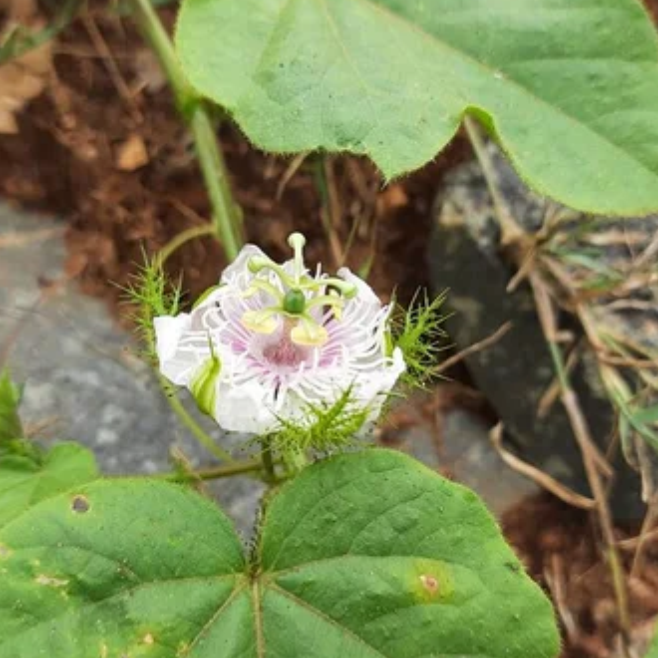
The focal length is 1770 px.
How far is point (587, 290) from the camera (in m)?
0.35
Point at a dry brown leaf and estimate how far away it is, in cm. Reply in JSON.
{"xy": [6, 76], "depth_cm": 37.2}
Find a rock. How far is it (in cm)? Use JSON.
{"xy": [637, 324], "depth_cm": 35.5}
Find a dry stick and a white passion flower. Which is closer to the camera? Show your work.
Dry stick: pixel (587, 451), depth: about 34.8 cm
White passion flower: pixel (280, 343), depth: about 29.2 cm
Compare the depths: 29.2 < 34.8
Answer: white passion flower
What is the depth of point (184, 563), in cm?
28.0
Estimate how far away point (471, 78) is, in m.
0.31
